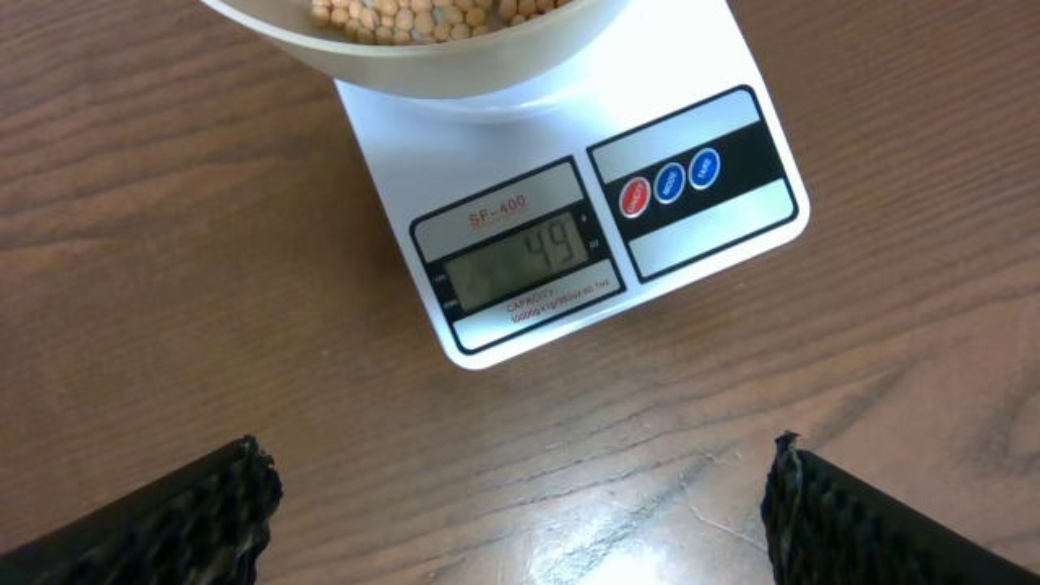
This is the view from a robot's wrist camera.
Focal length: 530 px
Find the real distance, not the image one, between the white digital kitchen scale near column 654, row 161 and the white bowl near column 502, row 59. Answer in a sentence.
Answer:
distance from the white digital kitchen scale near column 654, row 161 to the white bowl near column 502, row 59 is roughly 3.5 inches
